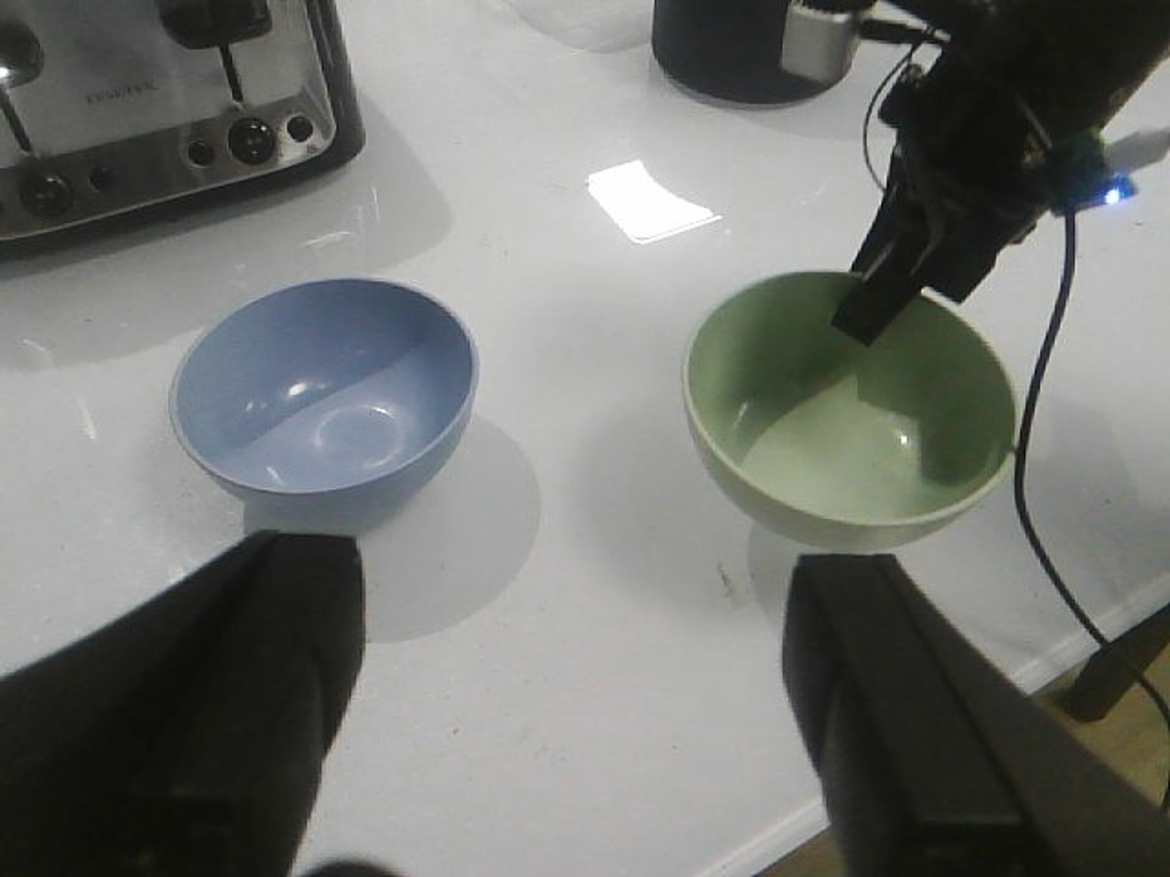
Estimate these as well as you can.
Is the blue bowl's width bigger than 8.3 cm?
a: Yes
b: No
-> a
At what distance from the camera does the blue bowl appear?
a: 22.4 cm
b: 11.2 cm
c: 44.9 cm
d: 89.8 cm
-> c
